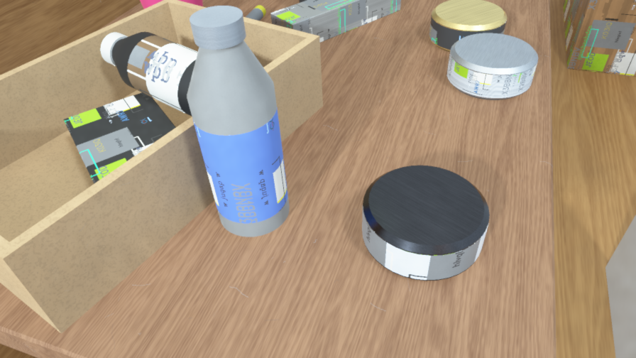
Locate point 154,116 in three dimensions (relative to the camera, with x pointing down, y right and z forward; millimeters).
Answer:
(-55, -142, 409)

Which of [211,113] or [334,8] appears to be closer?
[211,113]

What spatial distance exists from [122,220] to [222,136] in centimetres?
9.0

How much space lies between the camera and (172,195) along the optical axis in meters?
0.340

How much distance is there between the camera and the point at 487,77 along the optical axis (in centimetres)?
45.3

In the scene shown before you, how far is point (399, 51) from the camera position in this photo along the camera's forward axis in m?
0.557

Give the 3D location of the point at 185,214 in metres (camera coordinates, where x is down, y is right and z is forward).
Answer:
(0.027, -0.101, 0.359)

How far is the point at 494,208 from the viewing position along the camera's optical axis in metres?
0.361

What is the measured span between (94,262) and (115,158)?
3.82 inches

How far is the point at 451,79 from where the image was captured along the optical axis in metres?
0.486

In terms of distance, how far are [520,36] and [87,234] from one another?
0.521 meters

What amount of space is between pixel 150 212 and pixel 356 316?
0.515ft

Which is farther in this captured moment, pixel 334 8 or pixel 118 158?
pixel 334 8

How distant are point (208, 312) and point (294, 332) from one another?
58mm

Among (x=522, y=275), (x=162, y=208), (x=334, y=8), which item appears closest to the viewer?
(x=522, y=275)

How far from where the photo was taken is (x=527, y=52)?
46.9 centimetres

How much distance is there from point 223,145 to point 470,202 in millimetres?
167

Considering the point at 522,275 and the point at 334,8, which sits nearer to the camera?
the point at 522,275

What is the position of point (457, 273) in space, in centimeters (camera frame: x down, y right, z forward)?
(6.2, 9.2, 31.0)

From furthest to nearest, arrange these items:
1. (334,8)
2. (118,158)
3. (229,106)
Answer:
(334,8)
(118,158)
(229,106)

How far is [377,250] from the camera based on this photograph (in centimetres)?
31.6

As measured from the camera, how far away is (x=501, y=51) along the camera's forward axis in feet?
1.550

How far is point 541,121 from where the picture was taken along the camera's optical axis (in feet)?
1.447
